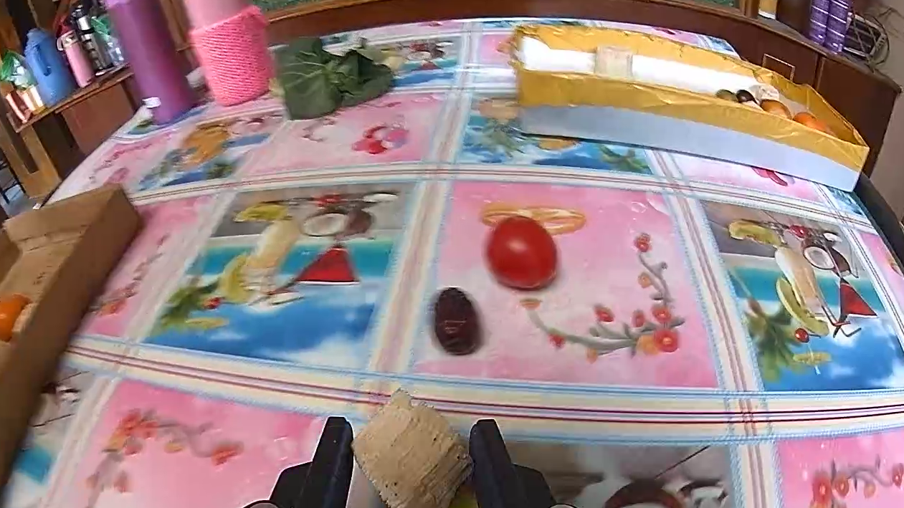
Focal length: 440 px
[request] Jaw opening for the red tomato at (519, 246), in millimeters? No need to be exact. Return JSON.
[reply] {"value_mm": 30}
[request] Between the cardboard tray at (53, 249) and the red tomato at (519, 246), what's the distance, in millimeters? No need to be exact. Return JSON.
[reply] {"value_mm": 372}
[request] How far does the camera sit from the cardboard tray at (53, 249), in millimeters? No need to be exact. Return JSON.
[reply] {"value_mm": 288}
